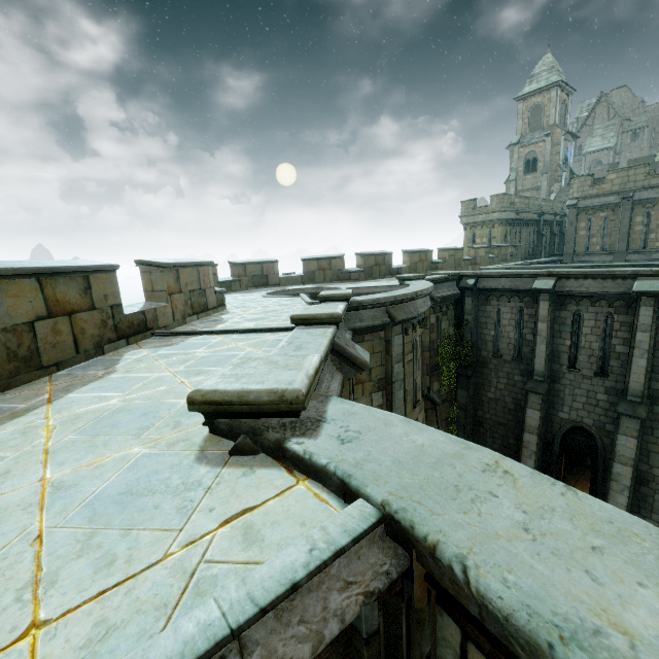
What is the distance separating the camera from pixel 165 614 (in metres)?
1.28

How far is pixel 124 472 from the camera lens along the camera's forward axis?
7.27ft

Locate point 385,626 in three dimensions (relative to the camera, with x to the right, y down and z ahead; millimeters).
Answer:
(240, 1271, 1410)

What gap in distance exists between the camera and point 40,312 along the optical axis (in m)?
4.44

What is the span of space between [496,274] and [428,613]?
16346 millimetres

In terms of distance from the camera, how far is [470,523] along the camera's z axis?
1449 millimetres

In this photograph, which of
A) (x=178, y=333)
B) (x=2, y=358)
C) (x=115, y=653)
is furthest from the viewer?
(x=178, y=333)

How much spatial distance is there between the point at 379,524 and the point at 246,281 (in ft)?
53.6

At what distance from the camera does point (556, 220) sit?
36062 mm

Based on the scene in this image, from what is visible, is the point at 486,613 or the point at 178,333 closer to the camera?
the point at 486,613

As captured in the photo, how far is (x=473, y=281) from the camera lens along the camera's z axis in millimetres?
16188

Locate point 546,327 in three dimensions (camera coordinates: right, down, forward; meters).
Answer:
(9.30, -0.07, 14.14)

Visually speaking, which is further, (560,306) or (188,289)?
(560,306)

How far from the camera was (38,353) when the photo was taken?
14.4 feet

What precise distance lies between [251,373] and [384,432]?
1.25 metres

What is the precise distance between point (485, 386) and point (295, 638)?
59.2ft

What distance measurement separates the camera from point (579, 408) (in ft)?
46.1

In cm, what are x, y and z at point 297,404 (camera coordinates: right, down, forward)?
(-24, 55, 242)

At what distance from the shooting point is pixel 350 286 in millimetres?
15062

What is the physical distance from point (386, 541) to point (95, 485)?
6.03 feet

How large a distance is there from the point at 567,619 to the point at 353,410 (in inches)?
65.7

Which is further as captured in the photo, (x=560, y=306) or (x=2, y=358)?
(x=560, y=306)

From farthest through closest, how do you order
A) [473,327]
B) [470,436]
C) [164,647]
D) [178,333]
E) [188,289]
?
[470,436] → [473,327] → [188,289] → [178,333] → [164,647]
